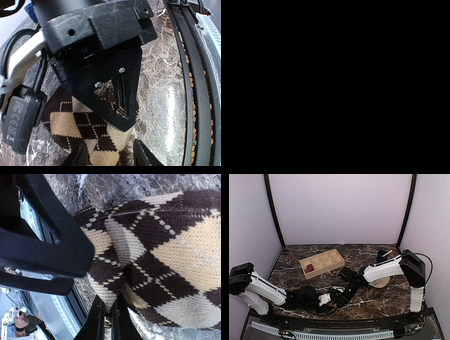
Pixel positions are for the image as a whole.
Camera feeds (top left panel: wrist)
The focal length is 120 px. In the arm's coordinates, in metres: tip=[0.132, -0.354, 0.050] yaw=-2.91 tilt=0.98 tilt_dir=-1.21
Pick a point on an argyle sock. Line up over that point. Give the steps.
Argyle sock: pixel (69, 124)
Where the gripper would land: (113, 145)
Error right in the picture ≈ -0.053 m
Error up in the picture ≈ 0.024 m
Picture right, in the arm's axes = (cos(yaw), sin(yaw)) = (cos(-2.91), sin(-2.91)) = (-0.973, -0.230)
Picture up, in the arm's axes = (-sin(yaw), cos(yaw)) = (0.230, -0.973)
Move = error right × picture right + error up × picture up = -0.053 × (-0.973, -0.230) + 0.024 × (0.230, -0.973) = (0.057, -0.011) m
Goal = tip + move = (0.132, -0.354) + (0.057, -0.011) = (0.189, -0.365) m
Length of the move = √(0.057² + (-0.011)²) = 0.058 m
Lined up before the move (within 0.02 m)? 0.058 ≥ 0.02, so no
